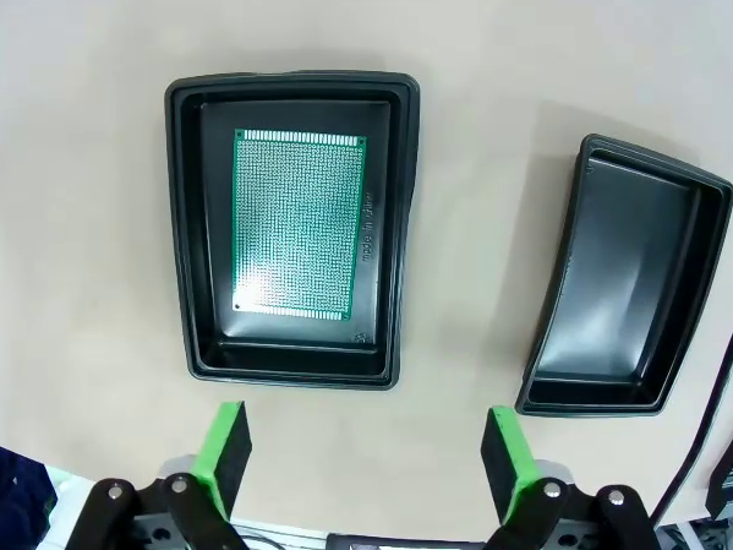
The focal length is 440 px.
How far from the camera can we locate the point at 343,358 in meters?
0.291

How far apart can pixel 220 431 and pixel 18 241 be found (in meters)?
0.292

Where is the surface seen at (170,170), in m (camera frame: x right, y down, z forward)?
(-0.110, -0.060, 0.227)

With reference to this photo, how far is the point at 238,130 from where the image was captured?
0.249 m

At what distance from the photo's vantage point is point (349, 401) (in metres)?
0.316

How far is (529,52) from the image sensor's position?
0.232 meters

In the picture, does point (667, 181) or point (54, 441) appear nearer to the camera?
point (667, 181)

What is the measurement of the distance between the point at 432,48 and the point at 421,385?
8.95 inches

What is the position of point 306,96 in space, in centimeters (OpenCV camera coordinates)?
(-3.4, -10.4, 23.8)

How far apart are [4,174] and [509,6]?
38.0 cm

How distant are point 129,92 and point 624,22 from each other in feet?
1.076

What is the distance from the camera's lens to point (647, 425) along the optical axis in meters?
0.329

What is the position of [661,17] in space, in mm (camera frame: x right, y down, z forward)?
(204, -180, 216)

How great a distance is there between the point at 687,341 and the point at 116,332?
1.432ft

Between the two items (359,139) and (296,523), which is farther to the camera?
(296,523)

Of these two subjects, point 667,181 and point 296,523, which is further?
point 296,523

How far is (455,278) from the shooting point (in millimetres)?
283

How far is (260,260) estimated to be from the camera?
0.911 ft

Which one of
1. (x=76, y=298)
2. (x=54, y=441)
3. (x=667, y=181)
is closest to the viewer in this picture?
(x=667, y=181)

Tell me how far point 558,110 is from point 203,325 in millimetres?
268

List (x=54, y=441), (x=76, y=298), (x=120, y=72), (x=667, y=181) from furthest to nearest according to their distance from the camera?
1. (x=54, y=441)
2. (x=76, y=298)
3. (x=667, y=181)
4. (x=120, y=72)

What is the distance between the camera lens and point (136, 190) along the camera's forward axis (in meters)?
0.262

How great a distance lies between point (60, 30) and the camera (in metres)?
0.219
